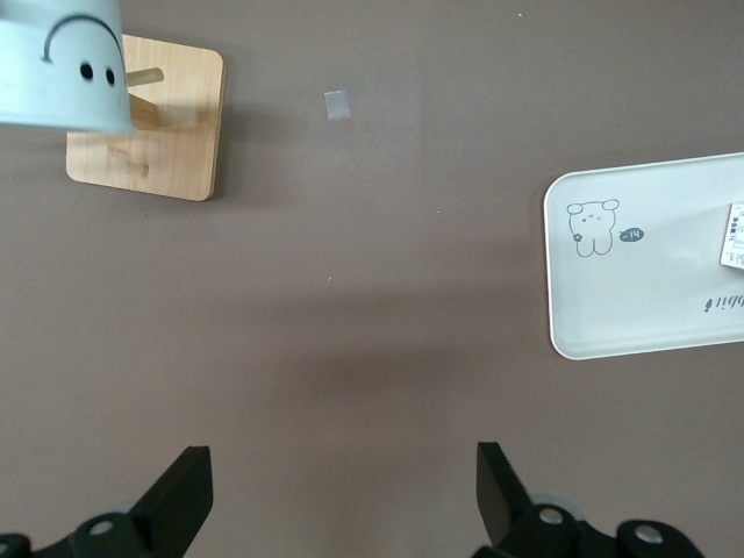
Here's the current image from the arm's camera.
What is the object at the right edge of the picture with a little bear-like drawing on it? A white tray
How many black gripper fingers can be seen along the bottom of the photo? There are two black gripper fingers.
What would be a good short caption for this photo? Robot gripper over a tabletop with a smiley cup and a tray
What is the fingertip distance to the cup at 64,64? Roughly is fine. 24 centimetres.
